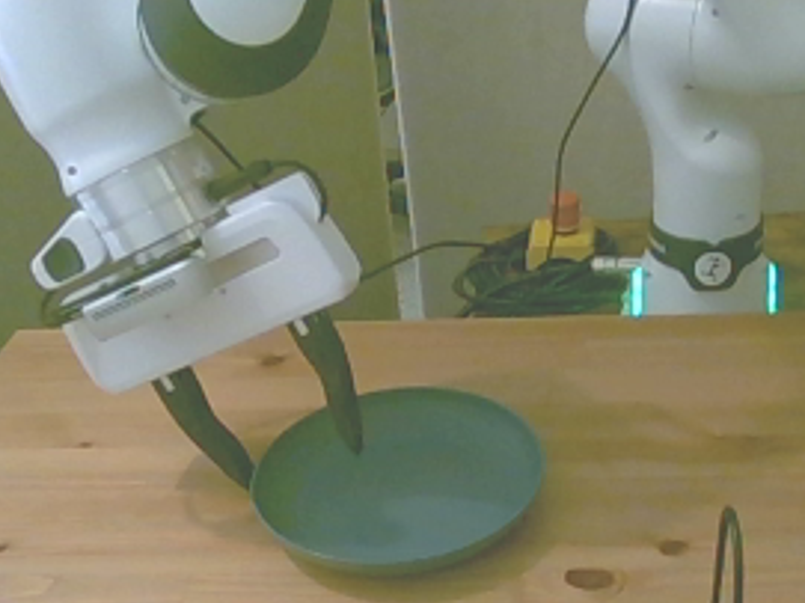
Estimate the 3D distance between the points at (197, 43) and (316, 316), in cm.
18.8
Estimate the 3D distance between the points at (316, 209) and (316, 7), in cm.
12.3
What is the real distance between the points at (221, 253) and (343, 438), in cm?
14.1
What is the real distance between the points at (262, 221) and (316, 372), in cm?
10.3
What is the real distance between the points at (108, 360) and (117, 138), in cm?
15.6
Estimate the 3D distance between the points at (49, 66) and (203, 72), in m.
0.10
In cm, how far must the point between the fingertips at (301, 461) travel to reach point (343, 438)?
4.6
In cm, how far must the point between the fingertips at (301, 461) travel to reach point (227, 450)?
5.0
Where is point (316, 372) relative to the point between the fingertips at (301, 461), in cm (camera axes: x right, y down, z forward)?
1.8, -5.9, -4.4
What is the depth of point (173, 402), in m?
0.78
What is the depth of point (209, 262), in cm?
72.5
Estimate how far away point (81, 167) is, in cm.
68.4
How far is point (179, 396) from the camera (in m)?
0.78
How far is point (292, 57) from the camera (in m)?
0.64
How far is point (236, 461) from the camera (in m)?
0.79
